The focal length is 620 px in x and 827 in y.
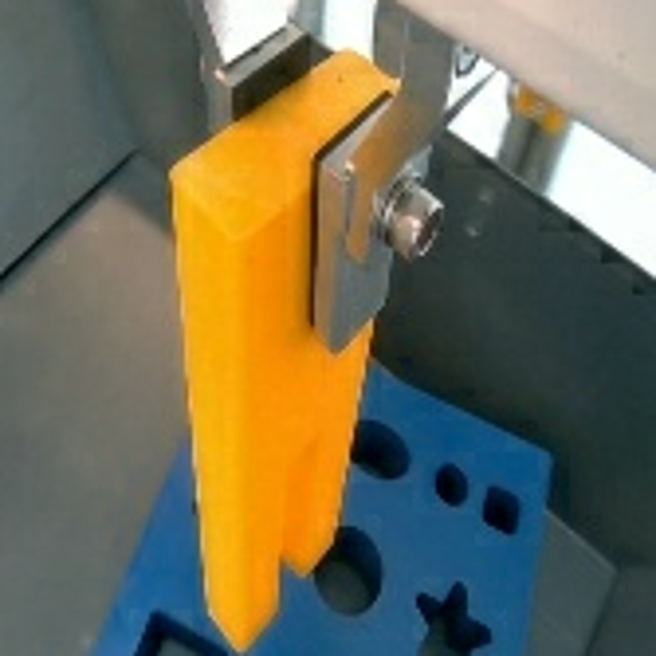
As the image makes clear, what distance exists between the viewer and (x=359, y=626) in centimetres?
35.4

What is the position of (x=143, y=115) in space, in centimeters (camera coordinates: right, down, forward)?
(-16.8, -14.4, 55.5)

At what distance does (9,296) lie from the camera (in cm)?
49.0

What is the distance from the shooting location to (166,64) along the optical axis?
514 millimetres

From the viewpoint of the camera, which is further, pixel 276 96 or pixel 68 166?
pixel 68 166

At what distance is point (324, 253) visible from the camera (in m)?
0.135

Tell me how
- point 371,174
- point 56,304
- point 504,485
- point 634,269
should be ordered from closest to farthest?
1. point 371,174
2. point 634,269
3. point 504,485
4. point 56,304

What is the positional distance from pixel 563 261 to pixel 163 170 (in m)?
0.354

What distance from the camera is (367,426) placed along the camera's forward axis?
42.1 centimetres

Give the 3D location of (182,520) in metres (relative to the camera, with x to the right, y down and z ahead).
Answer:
(-0.091, 0.090, 0.371)

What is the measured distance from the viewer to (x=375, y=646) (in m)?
0.350

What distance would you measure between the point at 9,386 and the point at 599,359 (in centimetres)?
41.9

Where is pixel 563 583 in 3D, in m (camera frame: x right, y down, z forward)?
(0.164, 0.134, 0.433)

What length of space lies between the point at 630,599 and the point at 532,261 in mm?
185

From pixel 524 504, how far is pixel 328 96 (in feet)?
1.035

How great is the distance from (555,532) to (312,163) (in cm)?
38.9

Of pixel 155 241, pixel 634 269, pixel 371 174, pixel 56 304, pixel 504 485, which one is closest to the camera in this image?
pixel 371 174

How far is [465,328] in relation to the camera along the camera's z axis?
0.448m

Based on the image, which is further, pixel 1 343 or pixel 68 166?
pixel 68 166

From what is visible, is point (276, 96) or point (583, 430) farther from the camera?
point (583, 430)

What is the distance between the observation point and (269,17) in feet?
0.433

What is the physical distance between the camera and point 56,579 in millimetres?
394

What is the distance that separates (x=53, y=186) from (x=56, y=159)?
0.062ft
